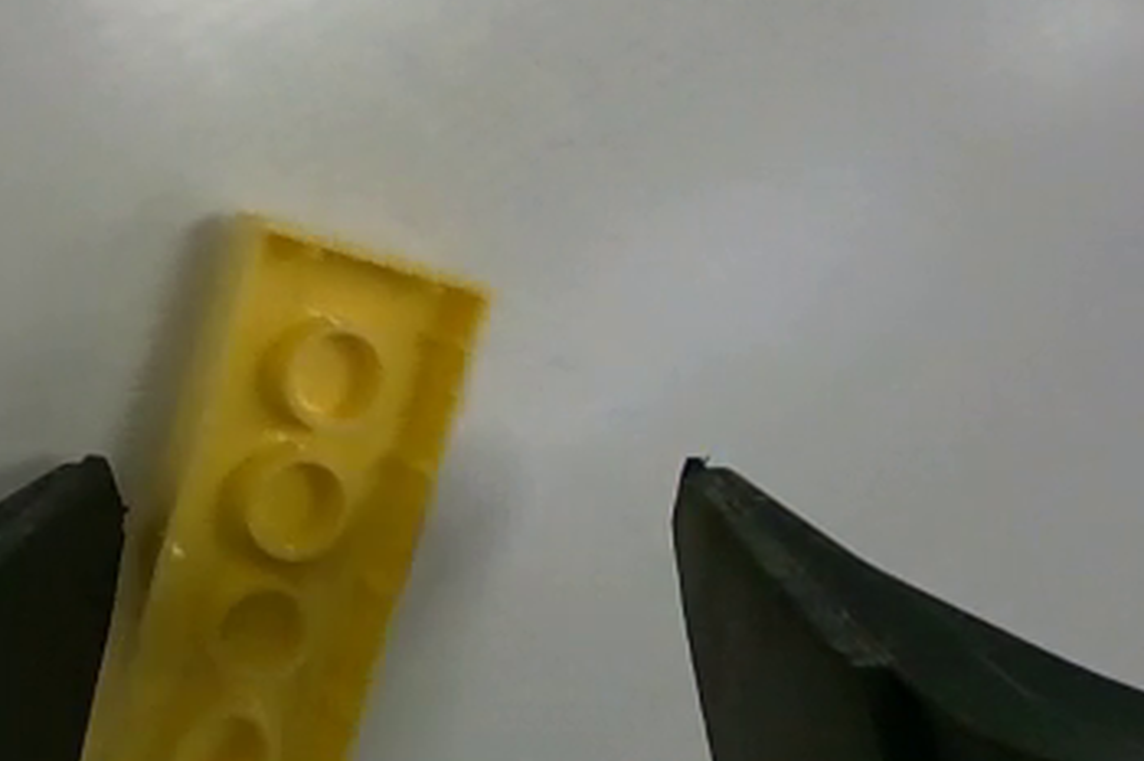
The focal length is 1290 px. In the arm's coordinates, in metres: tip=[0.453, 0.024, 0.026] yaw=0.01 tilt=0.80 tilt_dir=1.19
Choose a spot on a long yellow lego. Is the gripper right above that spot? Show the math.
Long yellow lego: pixel (256, 664)
Going straight down, the gripper lands at: (376, 488)
Gap right in the image ≈ -0.016 m
Gap up in the image ≈ -0.019 m
Image right, in the arm's axes = (cos(yaw), sin(yaw)) = (cos(0.01), sin(0.01)) = (1.000, 0.010)
Image up, in the arm's axes = (-sin(yaw), cos(yaw)) = (-0.010, 1.000)
Move = gap right × image right + gap up × image up = -0.016 × (1.000, 0.010) + (-0.019) × (-0.010, 1.000) = (-0.016, -0.019) m
Goal = tip + move = (0.453, 0.024) + (-0.016, -0.019) = (0.437, 0.005) m
Distance to move = √((-0.016)² + (-0.019)²) = 0.025 m
Lined up (within 0.02 m)? 0.025 ≥ 0.02, so no
